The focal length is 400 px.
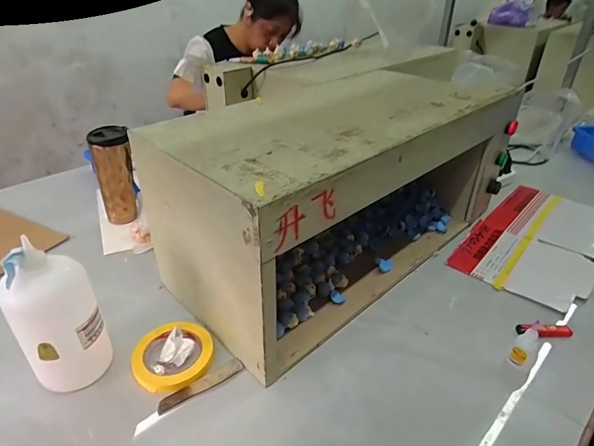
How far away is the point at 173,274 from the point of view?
0.634m

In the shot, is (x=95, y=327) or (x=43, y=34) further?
(x=43, y=34)

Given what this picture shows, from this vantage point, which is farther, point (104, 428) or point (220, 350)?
point (220, 350)

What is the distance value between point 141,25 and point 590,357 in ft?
7.169

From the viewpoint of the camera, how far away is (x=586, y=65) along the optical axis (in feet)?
4.562

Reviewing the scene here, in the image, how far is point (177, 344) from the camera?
0.562 m

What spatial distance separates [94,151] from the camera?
0.761 meters

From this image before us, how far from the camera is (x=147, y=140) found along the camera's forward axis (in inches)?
20.18

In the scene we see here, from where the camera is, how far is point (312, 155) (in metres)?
0.487

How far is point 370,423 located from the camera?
48.2cm

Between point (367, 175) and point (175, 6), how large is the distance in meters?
1.955

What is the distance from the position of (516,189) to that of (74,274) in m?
0.962

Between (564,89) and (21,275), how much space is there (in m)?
1.323

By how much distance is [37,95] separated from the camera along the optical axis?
70.88 inches

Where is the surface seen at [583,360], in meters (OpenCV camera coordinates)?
(0.399, 0.191, 0.555)

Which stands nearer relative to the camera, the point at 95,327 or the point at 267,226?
the point at 267,226

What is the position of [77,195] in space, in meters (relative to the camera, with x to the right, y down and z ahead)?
(-0.540, -0.068, 0.979)

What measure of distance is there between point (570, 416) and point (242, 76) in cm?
82.2

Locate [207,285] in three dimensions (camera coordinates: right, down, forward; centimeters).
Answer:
(-12.3, 8.6, 55.1)

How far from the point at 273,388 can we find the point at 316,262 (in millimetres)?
252

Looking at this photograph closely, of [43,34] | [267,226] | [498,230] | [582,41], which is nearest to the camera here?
[267,226]

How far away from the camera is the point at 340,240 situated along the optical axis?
0.746 meters

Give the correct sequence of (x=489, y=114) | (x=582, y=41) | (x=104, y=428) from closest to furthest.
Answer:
(x=104, y=428)
(x=489, y=114)
(x=582, y=41)
